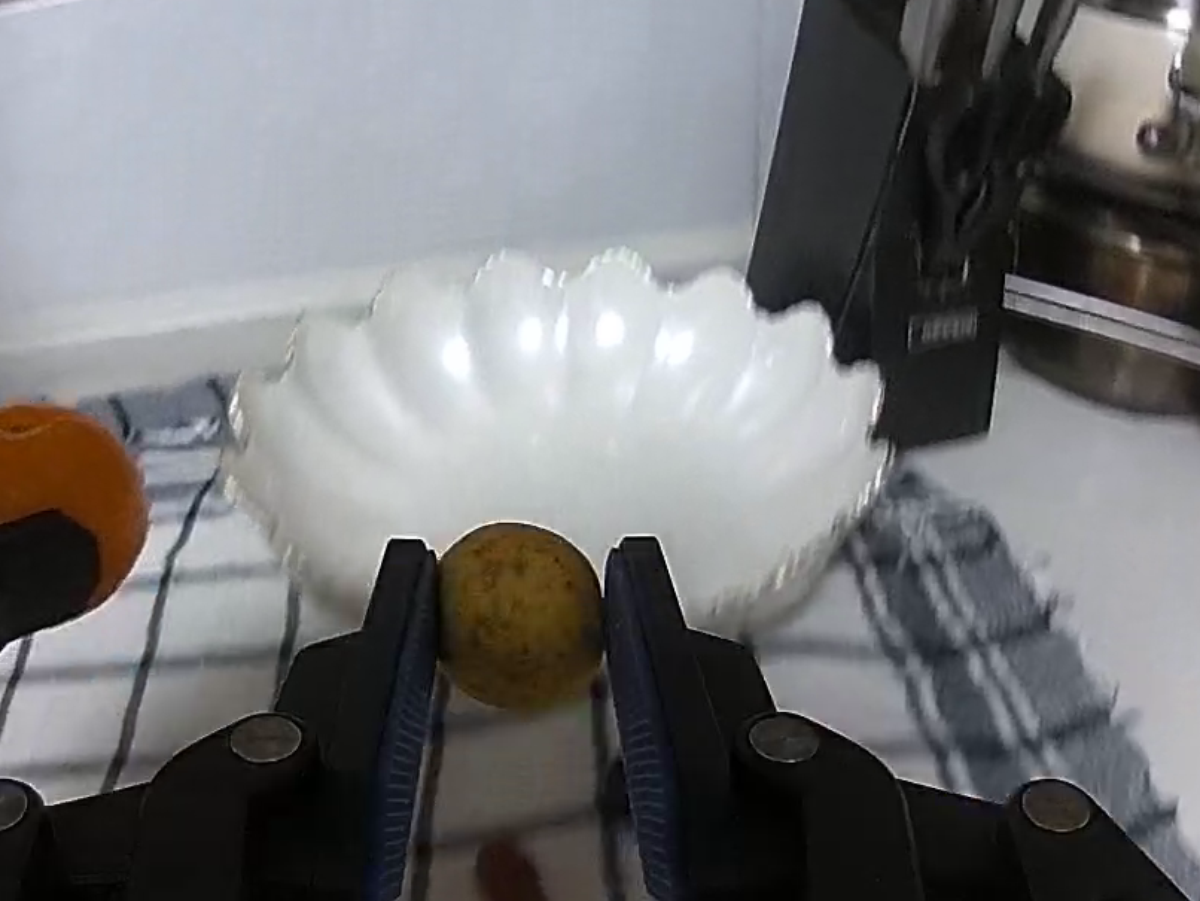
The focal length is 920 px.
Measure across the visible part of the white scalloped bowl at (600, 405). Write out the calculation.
Real size ≈ 27.8 cm
Opposite edges: (231, 423), (886, 450)
Size in pixels = √((886 - 231)² + (450 - 423)²) = 656 px
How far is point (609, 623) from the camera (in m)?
0.115
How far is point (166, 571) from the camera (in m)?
0.392
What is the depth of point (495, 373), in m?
0.495
